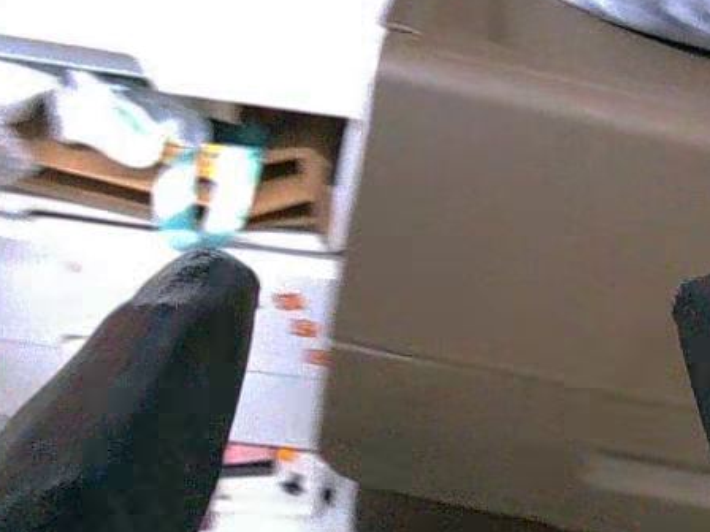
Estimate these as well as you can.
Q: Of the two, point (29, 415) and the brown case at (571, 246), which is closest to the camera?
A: point (29, 415)
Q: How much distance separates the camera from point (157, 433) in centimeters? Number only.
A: 6.8
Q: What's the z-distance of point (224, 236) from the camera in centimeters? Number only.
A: 47.9
